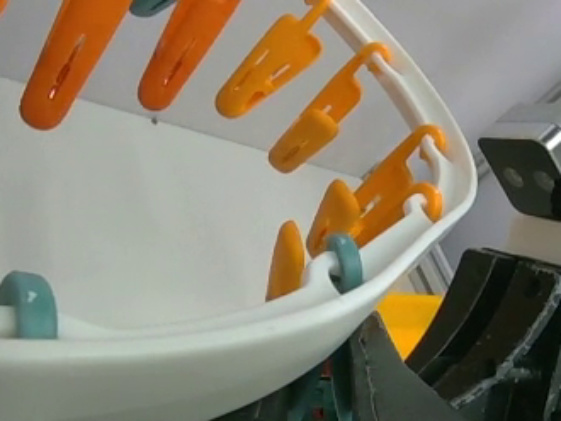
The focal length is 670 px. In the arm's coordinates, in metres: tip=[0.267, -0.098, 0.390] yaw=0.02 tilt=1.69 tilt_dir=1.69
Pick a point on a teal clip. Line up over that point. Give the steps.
Teal clip: pixel (24, 291)
Spot straight below the gripper: (318, 327)
Gap right in the image ≈ -0.062 m
Gap up in the image ≈ -0.044 m, after correcting for the viewing angle (in raw pixels, the point is above the landing spot)
Image right, in the arm's axes = (cos(yaw), sin(yaw)) = (cos(0.02), sin(0.02)) = (1.000, 0.020)
Image up, in the arm's axes = (-sin(yaw), cos(yaw)) = (-0.020, 1.000)
Move = gap right × image right + gap up × image up = -0.062 × (1.000, 0.020) + (-0.044) × (-0.020, 1.000) = (-0.061, -0.045) m
New position = tip + move = (0.267, -0.098) + (-0.061, -0.045) = (0.206, -0.143) m
Distance to move = √((-0.061)² + (-0.045)²) = 0.076 m
Lined up to begin with (within 0.02 m)? 0.076 ≥ 0.02, so no
